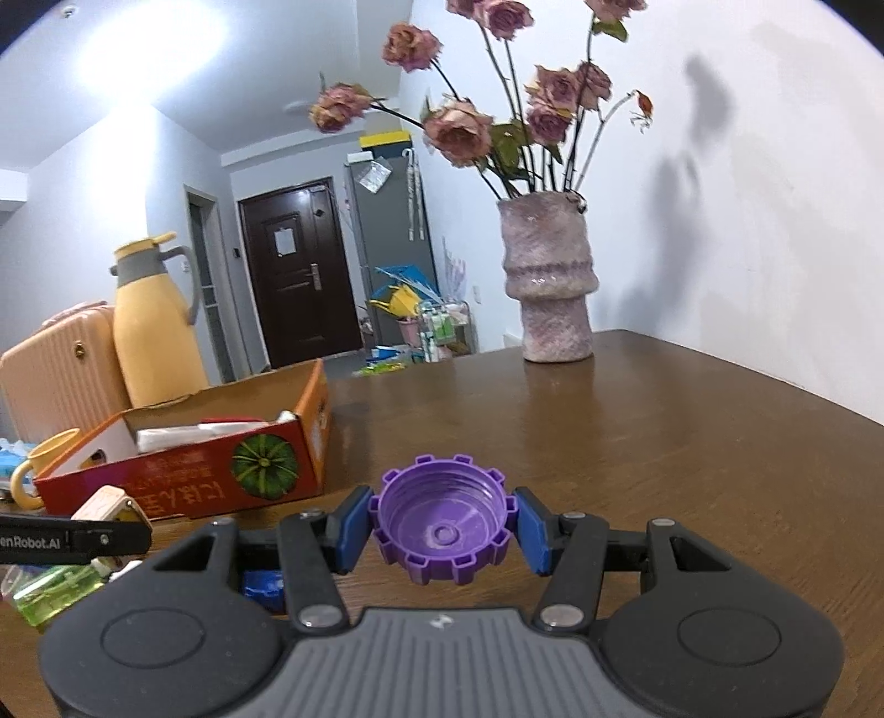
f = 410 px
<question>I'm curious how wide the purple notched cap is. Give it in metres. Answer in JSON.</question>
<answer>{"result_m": 0.043}</answer>
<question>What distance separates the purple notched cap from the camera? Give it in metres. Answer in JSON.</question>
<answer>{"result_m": 0.136}</answer>
